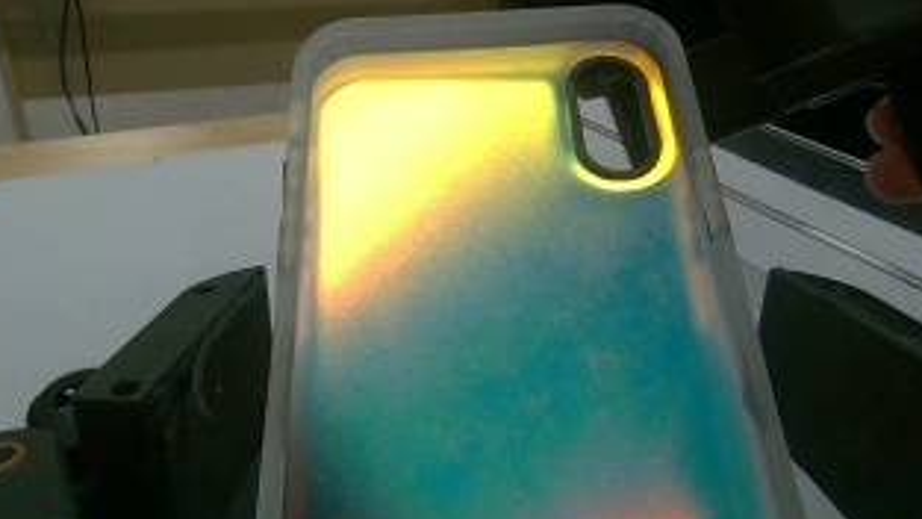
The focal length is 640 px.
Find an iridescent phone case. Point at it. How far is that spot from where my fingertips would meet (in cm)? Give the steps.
Where the fingertips would meet: pixel (505, 309), depth ≈ 11.2 cm
Iridescent phone case: pixel (528, 493), depth ≈ 7.9 cm
Forward = object depth − fingertip depth = 7.9 − 11.2 = -3.3 cm
Right of the fingertips ≈ 0.0 cm
Down from the fingertips ≈ 2.2 cm
Total distance = √(forward² + right² + down²) = √((-3.3)² + 0.0² + 2.2²) = 4.0 cm
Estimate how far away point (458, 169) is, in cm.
10.1
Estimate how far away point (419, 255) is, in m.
0.094
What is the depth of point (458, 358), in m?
0.087
